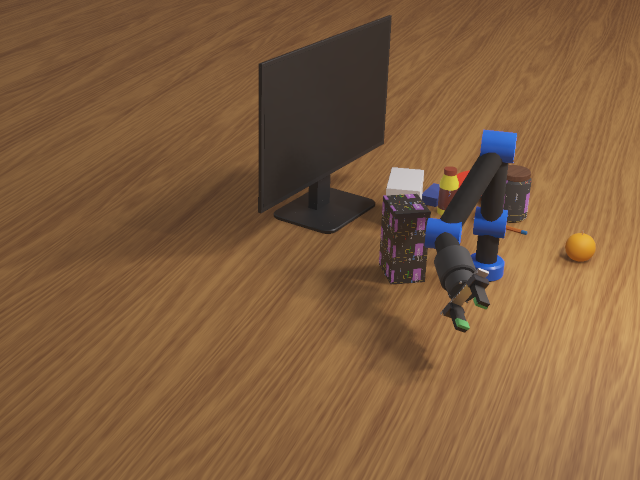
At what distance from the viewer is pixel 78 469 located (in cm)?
150.6

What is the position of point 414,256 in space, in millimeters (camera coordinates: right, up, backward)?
(193, -34, -2040)

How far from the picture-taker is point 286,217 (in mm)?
2316

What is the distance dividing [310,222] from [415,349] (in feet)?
1.82

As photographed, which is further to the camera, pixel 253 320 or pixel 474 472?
pixel 253 320

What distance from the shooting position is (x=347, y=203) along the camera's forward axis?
7.869 ft

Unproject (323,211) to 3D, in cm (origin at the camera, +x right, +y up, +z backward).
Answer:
(0.8, 6.7, -235.2)

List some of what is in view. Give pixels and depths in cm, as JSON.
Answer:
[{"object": "bottle", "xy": [447, 188], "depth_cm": 234.1}, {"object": "jar", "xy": [517, 193], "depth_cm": 231.0}]

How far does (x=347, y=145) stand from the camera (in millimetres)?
2379

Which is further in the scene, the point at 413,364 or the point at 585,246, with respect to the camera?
the point at 585,246

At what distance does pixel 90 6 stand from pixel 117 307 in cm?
254.1

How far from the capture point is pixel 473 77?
11.174ft

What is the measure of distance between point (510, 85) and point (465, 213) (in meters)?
1.53

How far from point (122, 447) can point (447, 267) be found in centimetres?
66.0

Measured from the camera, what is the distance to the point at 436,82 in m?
3.34

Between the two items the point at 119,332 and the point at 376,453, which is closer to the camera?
the point at 376,453

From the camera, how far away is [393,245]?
201.8cm

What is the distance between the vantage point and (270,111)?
81.21 inches
